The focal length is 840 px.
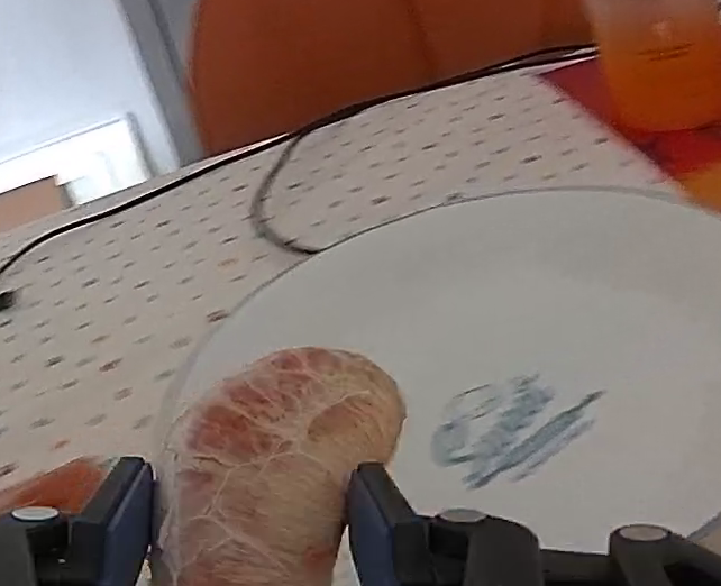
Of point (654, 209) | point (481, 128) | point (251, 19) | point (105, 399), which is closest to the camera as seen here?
point (654, 209)

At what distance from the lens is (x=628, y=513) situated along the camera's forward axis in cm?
21.4

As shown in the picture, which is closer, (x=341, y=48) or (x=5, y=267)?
(x=5, y=267)

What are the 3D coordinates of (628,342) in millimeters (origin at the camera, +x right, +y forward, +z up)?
(91, 275, -17)

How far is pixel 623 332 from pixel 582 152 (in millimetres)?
184

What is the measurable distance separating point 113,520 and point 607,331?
0.215m

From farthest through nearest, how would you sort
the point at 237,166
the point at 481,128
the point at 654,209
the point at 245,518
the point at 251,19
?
the point at 251,19 → the point at 237,166 → the point at 481,128 → the point at 654,209 → the point at 245,518

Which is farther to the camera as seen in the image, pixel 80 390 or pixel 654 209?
pixel 80 390

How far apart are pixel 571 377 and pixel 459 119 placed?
11.87 inches

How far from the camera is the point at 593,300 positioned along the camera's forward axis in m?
0.296

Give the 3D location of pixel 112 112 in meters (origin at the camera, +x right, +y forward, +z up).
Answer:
(-0.536, 1.747, 0.396)

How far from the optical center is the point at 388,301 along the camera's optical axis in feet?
1.051

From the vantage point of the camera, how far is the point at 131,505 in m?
0.114

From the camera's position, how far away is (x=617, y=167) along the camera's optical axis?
0.407m

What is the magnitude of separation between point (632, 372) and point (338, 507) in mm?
166

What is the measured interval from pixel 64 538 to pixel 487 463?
17.4 centimetres

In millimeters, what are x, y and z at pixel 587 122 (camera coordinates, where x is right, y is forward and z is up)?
(134, 469, 97)

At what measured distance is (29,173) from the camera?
5.692ft

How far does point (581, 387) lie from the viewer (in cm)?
26.9

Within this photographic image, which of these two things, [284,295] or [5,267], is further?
[5,267]

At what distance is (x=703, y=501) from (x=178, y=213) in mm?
415

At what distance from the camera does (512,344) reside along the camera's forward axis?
0.975ft

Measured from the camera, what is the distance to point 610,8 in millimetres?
426
